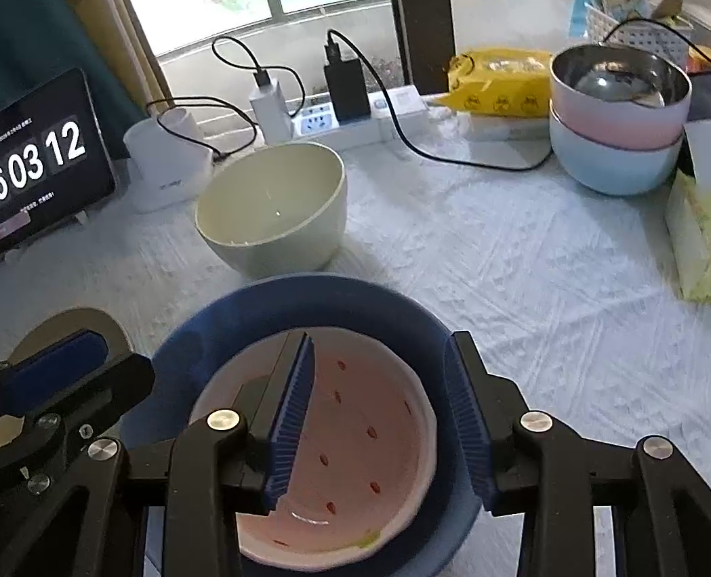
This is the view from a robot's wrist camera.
> How far does the cream bowl at <273, 206> lie from the point of view of this shot? (Unit: millimeters)
346
> How far does the larger blue bowl at <303, 311> lie from the point of view of this shot? (Unit: millimeters)
214
> How far does the spot at pixel <489, 524> lie from the point of view of this shot? (Unit: millimeters)
186
> How far does the tablet clock at <32, 166> lie from the point of view of this shot? (Unit: millimeters)
394
